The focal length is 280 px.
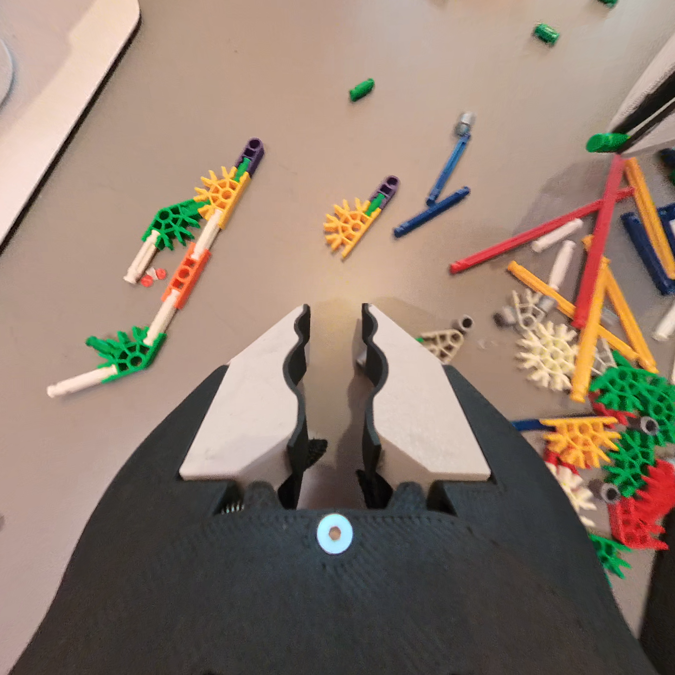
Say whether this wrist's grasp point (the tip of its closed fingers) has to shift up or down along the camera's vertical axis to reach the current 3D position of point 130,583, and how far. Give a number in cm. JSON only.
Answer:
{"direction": "down", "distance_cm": 5.3}

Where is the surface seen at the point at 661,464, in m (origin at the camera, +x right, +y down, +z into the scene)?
(0.170, 0.067, 0.148)

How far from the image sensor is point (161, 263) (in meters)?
0.17

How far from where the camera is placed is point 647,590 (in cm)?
14.7

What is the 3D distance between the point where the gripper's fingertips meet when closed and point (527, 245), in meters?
0.13

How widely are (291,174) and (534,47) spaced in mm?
197

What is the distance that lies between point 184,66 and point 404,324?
224 mm

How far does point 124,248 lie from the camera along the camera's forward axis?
0.549 ft

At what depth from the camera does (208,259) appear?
16.8cm

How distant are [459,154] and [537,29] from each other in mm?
117

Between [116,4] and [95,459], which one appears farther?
[116,4]

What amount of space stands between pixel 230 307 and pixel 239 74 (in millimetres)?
160

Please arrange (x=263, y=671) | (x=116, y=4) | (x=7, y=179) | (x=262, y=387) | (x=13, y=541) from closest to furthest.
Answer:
(x=263, y=671) < (x=262, y=387) < (x=13, y=541) < (x=7, y=179) < (x=116, y=4)

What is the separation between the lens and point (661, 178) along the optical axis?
0.19 meters

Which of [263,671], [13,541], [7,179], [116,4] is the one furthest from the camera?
[116,4]

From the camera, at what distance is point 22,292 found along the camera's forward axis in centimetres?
16.1

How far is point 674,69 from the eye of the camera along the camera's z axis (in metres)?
0.10

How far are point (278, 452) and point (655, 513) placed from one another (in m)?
0.20

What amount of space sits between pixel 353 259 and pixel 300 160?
0.07 metres

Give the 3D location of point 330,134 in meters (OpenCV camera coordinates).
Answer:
(-0.004, -0.132, 0.184)

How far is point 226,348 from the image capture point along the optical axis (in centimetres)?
16.0

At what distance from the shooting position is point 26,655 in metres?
0.04

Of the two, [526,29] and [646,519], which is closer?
[646,519]

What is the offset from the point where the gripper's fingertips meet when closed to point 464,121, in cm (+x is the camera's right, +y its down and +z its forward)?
(8.0, -12.1, 2.7)

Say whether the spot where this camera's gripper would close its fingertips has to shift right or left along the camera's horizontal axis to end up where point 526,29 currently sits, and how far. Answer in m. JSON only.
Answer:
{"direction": "right", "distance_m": 0.135}

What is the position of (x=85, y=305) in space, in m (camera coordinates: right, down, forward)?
(-0.143, -0.018, 0.161)
